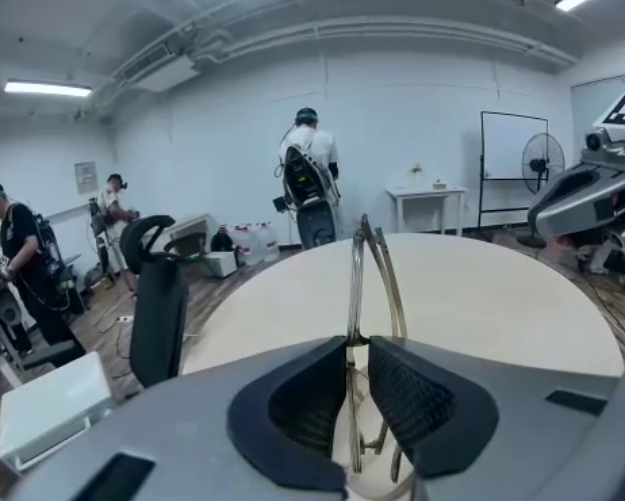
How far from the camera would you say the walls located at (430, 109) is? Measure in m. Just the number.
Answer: 1.97
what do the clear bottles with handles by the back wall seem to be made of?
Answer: they look like they're made of clear plastic.
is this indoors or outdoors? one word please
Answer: indoors
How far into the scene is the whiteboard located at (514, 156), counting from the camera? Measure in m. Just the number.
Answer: 1.67
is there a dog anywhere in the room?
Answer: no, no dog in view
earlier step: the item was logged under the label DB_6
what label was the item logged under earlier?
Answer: it was DB_6
